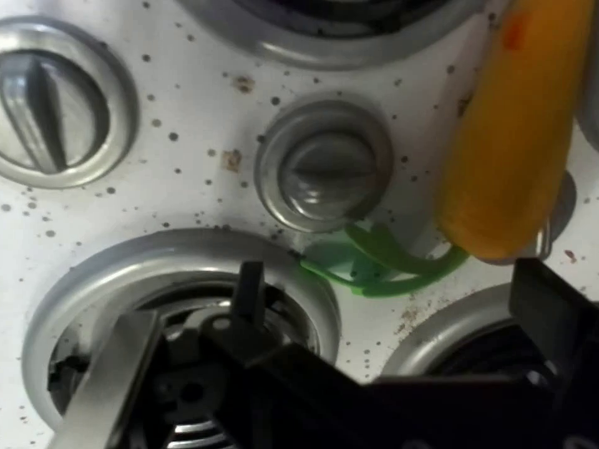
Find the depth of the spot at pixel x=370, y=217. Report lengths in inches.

About 7.9 inches

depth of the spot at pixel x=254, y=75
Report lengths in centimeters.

About 16.3 centimeters

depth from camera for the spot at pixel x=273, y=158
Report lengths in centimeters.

About 17.4 centimeters

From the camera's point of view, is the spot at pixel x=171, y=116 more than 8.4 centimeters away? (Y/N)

Y

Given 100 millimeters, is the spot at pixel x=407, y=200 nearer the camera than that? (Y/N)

N

